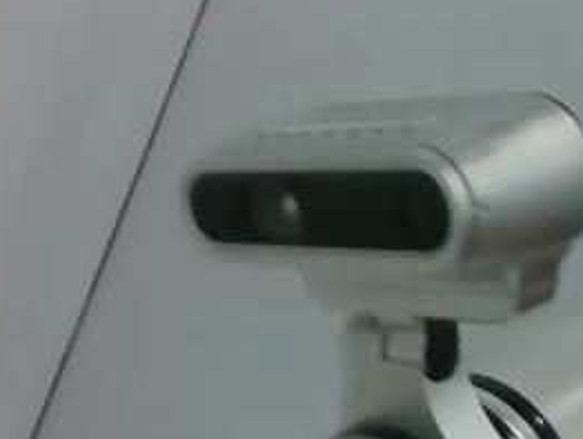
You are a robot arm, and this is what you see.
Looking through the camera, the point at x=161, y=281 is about 915 millimeters away.
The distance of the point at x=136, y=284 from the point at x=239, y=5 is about 197 millimeters.
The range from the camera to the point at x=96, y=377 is 919 millimeters.
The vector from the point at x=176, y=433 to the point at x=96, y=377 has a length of 68 millimeters.
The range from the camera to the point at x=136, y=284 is 920 millimeters.
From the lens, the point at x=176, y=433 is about 900 millimeters away.
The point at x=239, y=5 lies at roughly 919 millimeters from the camera.
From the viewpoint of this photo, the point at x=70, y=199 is 858 millimeters away.
